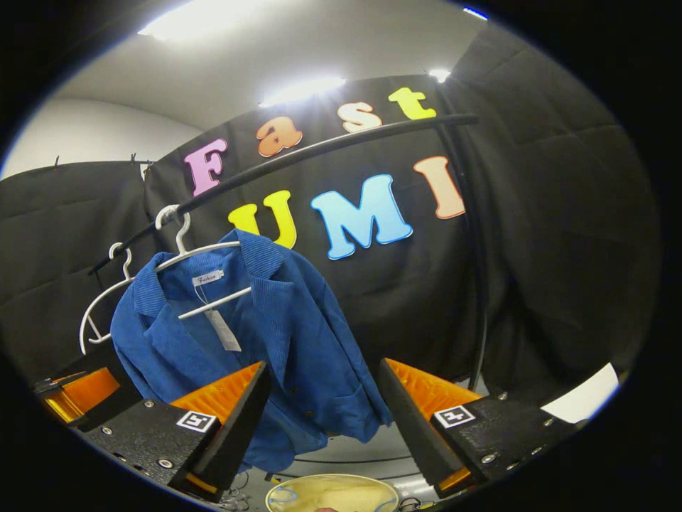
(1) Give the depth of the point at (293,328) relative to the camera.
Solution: 34.6 cm
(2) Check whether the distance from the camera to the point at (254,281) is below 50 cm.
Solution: Yes
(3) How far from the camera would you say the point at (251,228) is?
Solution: 96.0 cm
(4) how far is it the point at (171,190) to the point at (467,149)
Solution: 153.6 cm
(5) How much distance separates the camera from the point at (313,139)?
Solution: 89.3 cm
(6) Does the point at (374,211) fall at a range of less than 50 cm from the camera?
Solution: No
